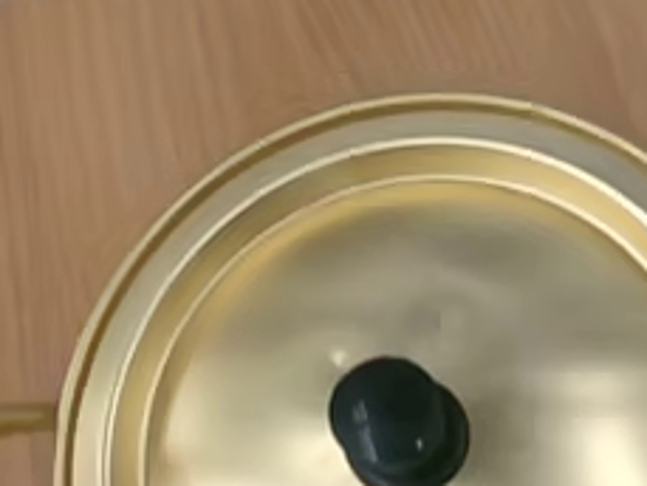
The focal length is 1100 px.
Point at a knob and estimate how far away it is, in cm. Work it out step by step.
Location: (399, 425)
Endpoints: (347, 456), (455, 395)
Size in the image = sqrt((455 - 347)^2 + (456 - 395)^2) = 124 px
Physical size ≈ 2.6 cm
Depth = focal length * physical size / size in the image = 1100 * 2.6 / 124 = 23.1 cm
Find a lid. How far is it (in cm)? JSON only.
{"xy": [577, 445], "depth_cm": 24.3}
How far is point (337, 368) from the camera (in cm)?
26.3
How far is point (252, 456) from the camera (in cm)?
26.3
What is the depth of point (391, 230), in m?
0.277
